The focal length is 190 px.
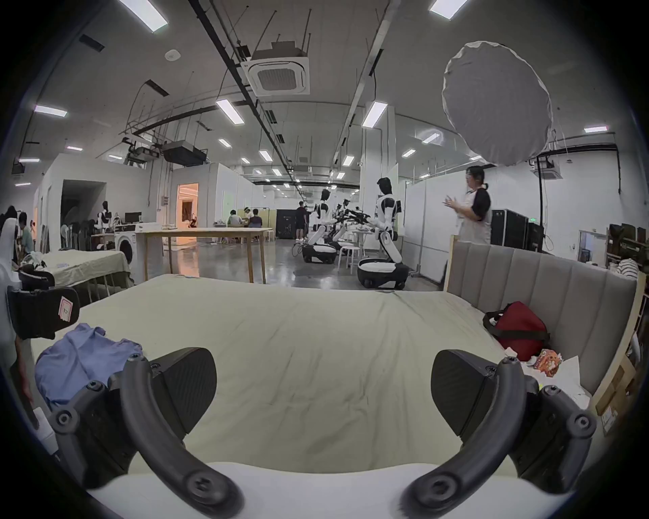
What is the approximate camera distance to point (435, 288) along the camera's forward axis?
2574 millimetres

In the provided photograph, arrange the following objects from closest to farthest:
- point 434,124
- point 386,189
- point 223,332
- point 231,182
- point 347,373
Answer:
1. point 347,373
2. point 223,332
3. point 386,189
4. point 434,124
5. point 231,182

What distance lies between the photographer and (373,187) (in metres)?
5.61

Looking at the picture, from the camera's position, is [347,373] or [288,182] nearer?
[347,373]

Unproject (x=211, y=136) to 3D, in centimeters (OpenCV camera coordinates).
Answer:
(-475.0, -517.3, 604.1)

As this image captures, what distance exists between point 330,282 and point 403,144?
6628 millimetres

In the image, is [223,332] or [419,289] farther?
[419,289]

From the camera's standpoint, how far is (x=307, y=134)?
6.81 metres

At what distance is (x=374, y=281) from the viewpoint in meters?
2.49

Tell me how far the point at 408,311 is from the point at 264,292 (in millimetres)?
729

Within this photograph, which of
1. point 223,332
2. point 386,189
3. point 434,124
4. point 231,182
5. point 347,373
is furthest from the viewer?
point 231,182

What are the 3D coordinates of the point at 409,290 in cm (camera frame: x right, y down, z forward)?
(118.1, 42.3, 249.2)

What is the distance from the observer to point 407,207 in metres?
3.69

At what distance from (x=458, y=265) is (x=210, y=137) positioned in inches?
359.24

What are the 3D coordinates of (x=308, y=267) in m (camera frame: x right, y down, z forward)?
(-0.314, 0.154, 3.676)

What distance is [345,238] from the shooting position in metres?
5.22

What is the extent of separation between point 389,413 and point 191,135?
9.00 meters

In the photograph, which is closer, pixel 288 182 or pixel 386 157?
pixel 386 157

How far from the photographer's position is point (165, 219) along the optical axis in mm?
5660

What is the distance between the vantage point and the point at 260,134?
635.2cm

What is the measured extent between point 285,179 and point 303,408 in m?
8.25

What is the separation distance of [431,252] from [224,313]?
3114 millimetres

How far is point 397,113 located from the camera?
505.4 cm
